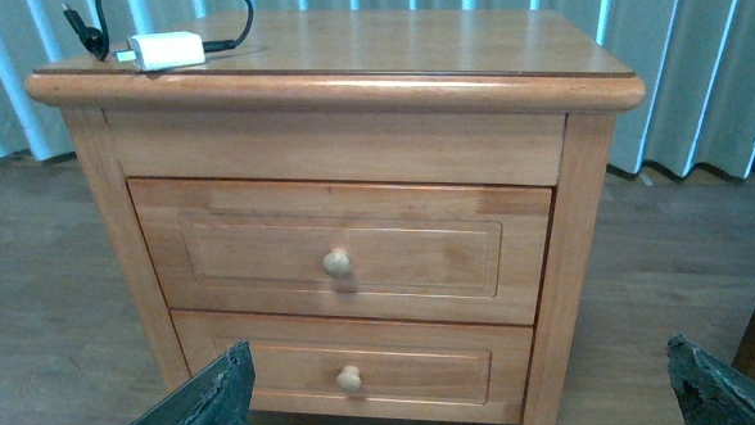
Which way to the drawer located at (x=339, y=249) from the tool tip, left or right? -> left
How far is the charger located at (x=167, y=50) from the fingertips, broken down into sideways, up-down and forward-back? Report lengths in cm. -> left 19.3, up 0.2, forward 32.5
From the camera, how far is the drawer located at (x=339, y=249)? Report lengths in cm. Leave out the unit. -> 47.0
